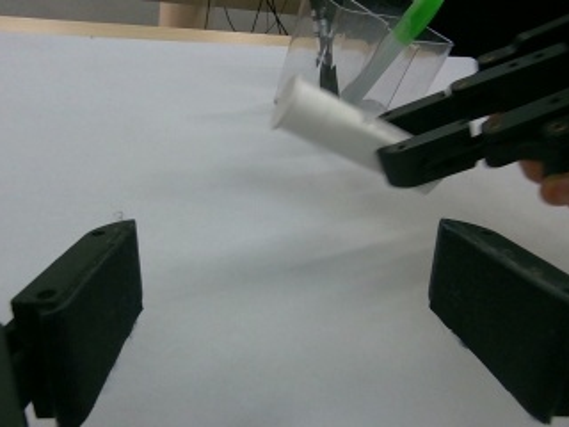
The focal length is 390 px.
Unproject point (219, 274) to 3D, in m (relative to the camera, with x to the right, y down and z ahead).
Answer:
(-0.034, 0.032, 0.200)

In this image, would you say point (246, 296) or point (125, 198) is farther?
point (125, 198)

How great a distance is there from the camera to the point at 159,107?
30.2 centimetres

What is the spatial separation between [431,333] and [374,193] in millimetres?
117

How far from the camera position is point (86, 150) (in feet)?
0.792

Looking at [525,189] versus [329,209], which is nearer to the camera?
[329,209]

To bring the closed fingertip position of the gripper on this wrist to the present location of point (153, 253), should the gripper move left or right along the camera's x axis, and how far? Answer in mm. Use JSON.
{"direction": "left", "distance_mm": 70}

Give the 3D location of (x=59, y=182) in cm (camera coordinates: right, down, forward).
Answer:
(-13.1, -1.8, 21.4)

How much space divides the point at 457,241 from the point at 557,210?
0.336 m

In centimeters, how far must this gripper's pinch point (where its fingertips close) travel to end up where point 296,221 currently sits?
13.5

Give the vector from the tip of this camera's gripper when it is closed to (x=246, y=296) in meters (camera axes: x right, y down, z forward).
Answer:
(-0.021, 0.034, 0.082)

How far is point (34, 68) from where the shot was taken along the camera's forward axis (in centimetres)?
29.5

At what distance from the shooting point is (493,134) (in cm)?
16.1

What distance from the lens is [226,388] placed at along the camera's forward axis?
159 millimetres

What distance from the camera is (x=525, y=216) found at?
334 mm

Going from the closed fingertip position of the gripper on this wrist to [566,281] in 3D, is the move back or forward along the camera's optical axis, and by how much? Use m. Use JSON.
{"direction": "back", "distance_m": 0.046}

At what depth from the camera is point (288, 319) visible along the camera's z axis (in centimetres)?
19.3

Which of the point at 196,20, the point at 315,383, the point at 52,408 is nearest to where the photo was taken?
the point at 52,408

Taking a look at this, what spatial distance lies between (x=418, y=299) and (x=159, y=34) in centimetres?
42.6

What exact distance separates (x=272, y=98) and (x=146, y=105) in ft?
0.403

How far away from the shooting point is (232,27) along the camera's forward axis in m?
2.133

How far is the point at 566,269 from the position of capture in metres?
0.293

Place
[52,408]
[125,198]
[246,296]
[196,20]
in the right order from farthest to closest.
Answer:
[196,20] > [125,198] > [246,296] > [52,408]

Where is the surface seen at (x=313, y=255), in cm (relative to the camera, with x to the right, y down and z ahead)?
(1.7, 2.5, 23.1)

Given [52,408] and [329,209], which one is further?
[329,209]

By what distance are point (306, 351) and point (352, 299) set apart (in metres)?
0.045

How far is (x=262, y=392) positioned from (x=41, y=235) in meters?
0.132
